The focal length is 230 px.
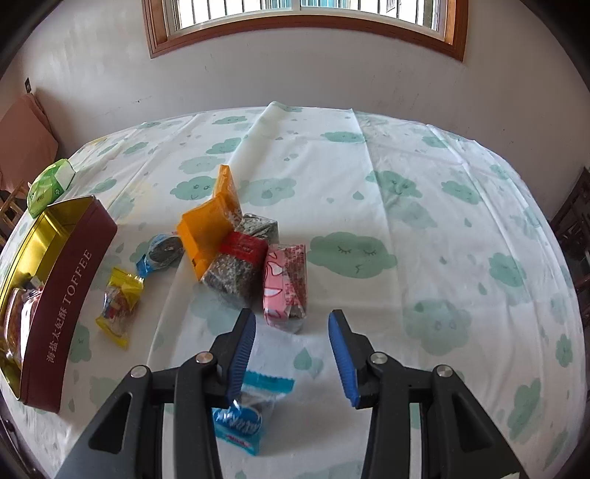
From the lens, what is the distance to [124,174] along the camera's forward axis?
280mm

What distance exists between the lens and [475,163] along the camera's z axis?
0.280m

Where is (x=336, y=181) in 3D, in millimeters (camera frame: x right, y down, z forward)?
(50, -79, 233)

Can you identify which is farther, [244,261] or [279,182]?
[279,182]

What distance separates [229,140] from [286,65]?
2.676ft

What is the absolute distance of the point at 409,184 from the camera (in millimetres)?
232

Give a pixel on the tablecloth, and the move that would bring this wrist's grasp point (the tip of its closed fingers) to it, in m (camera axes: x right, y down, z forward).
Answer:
[443,184], offset (0.196, -0.127, 0.106)

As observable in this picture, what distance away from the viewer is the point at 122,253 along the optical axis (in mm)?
186

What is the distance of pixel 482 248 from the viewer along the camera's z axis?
0.176 meters

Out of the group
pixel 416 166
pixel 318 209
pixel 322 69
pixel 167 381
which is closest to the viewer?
pixel 167 381

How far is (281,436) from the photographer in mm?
103

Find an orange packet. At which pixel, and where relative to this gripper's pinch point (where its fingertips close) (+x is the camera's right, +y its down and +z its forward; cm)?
(210,225), offset (-5.1, -5.5, 0.5)

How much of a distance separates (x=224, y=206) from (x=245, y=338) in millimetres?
89

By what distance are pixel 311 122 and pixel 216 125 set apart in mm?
172

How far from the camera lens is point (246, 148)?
0.872 feet

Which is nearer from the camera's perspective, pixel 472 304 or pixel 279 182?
pixel 472 304

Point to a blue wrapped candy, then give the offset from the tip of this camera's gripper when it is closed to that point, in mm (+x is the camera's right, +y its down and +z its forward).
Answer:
(251, 409), offset (-21, 41, -35)

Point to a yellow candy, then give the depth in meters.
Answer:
(118, 306), 0.131 meters

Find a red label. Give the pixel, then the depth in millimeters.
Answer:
(247, 246), 140 millimeters

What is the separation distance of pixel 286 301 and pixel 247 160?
201 millimetres

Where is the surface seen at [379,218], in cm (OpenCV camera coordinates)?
(8.3, -3.4, 19.9)

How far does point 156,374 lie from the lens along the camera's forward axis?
6.4 cm

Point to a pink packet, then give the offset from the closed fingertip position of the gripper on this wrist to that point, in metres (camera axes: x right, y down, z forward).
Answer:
(286, 287), offset (-0.003, -0.018, -0.003)
